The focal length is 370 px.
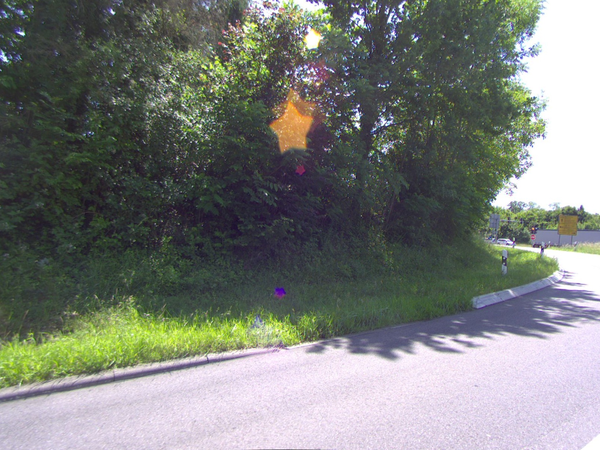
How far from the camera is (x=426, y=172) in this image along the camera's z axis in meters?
13.7

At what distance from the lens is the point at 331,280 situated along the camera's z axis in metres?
9.39

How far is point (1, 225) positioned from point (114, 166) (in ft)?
7.44

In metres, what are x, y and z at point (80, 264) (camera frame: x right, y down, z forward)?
(-4.21, 0.73, 6.96)

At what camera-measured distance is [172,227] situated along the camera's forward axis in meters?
8.54

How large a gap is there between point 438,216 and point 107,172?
1434cm

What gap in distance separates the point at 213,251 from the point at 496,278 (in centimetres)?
739

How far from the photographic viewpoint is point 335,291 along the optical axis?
8.75m

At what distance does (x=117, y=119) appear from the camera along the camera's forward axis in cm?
746

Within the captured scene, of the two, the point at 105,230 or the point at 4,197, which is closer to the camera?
the point at 4,197

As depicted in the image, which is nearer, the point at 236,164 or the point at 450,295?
the point at 450,295

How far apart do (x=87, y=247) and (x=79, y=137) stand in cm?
235

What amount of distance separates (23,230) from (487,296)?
9907 mm

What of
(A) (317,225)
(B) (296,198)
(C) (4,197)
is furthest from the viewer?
(A) (317,225)

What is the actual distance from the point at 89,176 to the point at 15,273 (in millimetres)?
2364

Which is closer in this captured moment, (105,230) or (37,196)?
(37,196)

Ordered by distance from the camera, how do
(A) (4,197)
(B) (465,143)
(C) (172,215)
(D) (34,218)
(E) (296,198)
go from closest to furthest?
1. (A) (4,197)
2. (D) (34,218)
3. (C) (172,215)
4. (E) (296,198)
5. (B) (465,143)

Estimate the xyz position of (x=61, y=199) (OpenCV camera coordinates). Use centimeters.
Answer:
(-487, -51, 741)

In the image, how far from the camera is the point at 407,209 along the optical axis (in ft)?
47.5

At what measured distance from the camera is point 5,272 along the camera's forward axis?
6.03 m

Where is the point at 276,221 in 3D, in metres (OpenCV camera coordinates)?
(-0.56, -0.07, 9.02)

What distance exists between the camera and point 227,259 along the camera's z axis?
343 inches

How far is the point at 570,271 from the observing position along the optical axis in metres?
14.4
